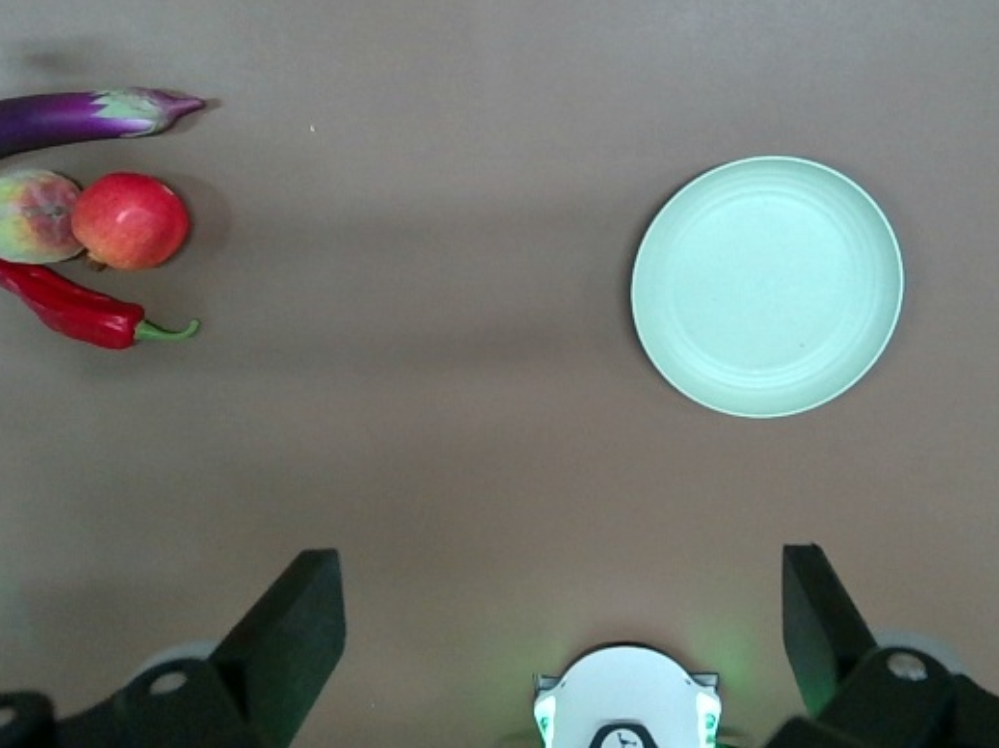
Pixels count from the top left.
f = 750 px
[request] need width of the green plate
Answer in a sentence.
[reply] Measured across, the green plate comes to 226mm.
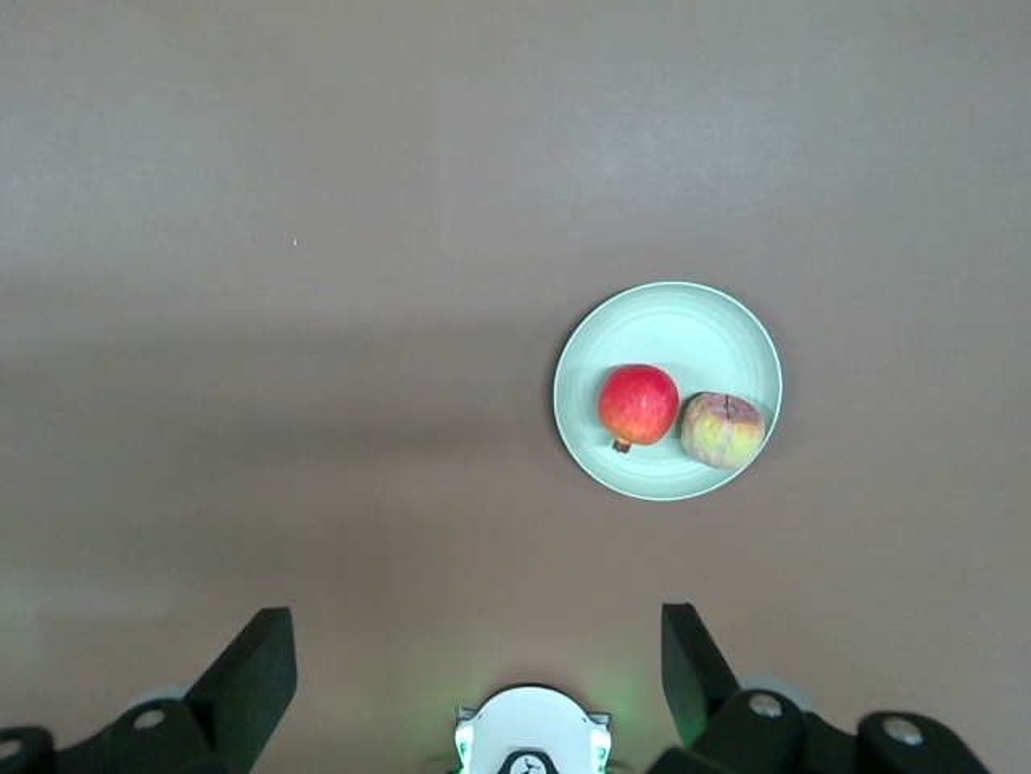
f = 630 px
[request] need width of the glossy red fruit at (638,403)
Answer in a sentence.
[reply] Measured across, the glossy red fruit at (638,403) comes to 76mm.
